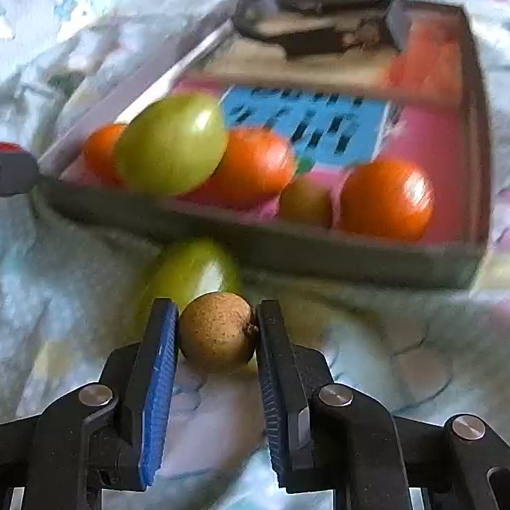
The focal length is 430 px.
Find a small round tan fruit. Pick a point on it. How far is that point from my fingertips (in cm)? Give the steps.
Where the fingertips would meet: at (224, 320), depth ≈ 12.9 cm
Small round tan fruit: at (216, 330), depth ≈ 11.2 cm
Forward = object depth - fingertip depth = 11.2 - 12.9 = -1.7 cm
Right of the fingertips ≈ -0.2 cm
Down from the fingertips ≈ -0.2 cm
Distance = √(forward² + right² + down²) = √((-1.7)² + (-0.2)² + (-0.2)²) = 1.7 cm
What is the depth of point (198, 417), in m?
0.15
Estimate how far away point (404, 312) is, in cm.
15.6
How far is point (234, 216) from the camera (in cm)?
16.8
